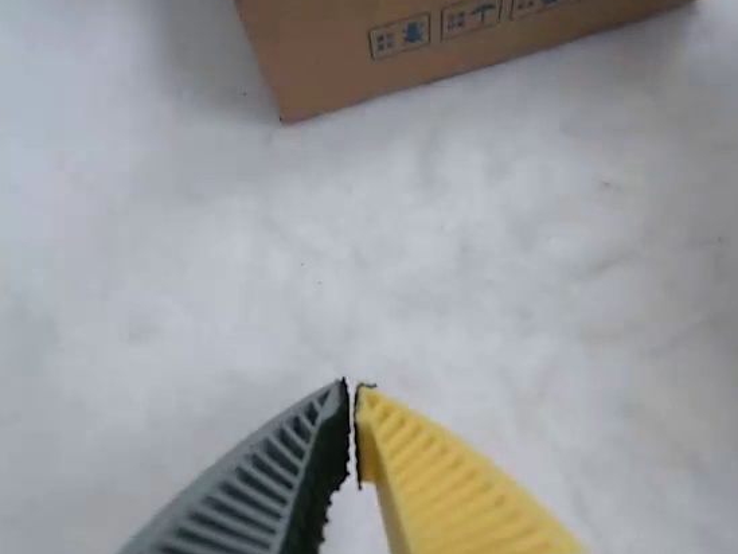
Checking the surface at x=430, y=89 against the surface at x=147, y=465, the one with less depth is the surface at x=147, y=465.
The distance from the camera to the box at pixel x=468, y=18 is 0.20 m.
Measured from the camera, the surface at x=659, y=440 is 0.16 m away.
